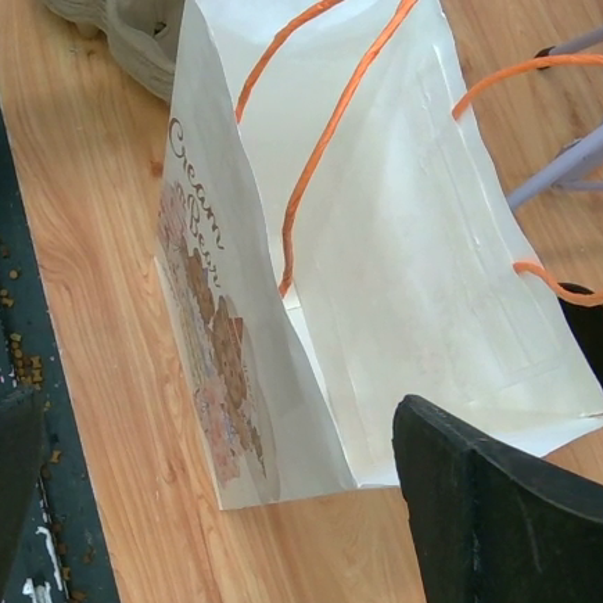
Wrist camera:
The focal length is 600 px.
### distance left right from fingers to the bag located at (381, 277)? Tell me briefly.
9.1 centimetres right, more or less.

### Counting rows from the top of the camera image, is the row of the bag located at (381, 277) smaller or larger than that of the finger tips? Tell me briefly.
The row number is smaller for the bag located at (381, 277).

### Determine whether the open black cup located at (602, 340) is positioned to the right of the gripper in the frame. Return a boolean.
true

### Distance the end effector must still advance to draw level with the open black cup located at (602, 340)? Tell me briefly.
Looks like 19.6 centimetres.

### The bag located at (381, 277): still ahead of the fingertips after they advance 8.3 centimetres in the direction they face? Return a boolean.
true

